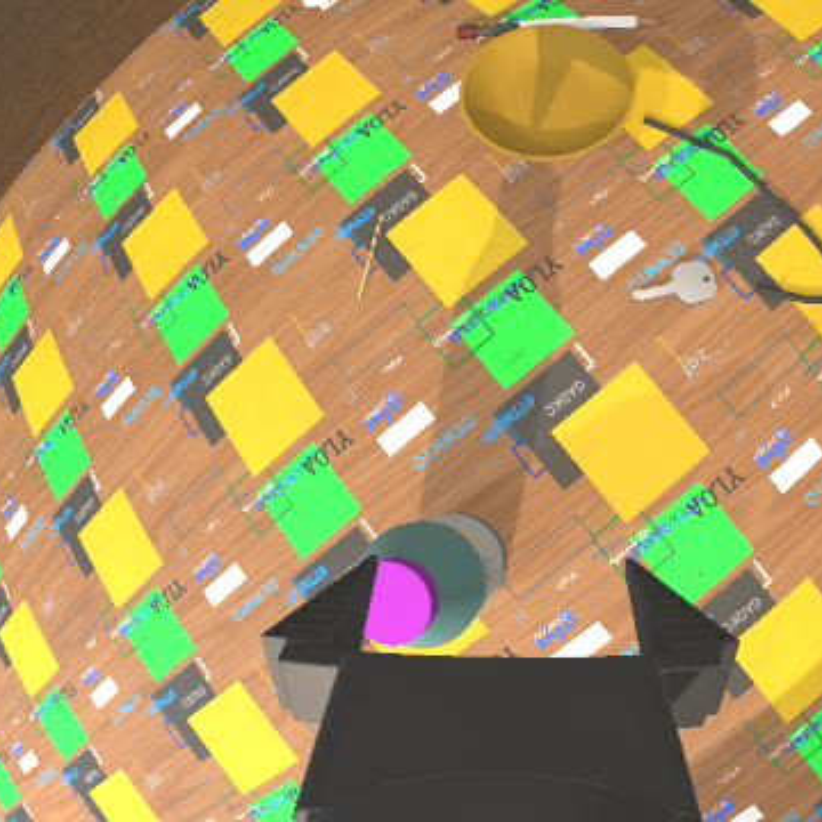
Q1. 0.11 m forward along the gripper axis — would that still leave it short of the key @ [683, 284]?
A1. yes

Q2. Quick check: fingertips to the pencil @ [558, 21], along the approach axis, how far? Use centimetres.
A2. approximately 24.0 cm

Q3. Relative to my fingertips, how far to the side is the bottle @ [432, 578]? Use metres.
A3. left: 0.025 m

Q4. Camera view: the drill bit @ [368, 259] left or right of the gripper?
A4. left

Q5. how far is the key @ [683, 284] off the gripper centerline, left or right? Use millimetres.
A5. right: 97 mm

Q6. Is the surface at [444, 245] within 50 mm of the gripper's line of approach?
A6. no

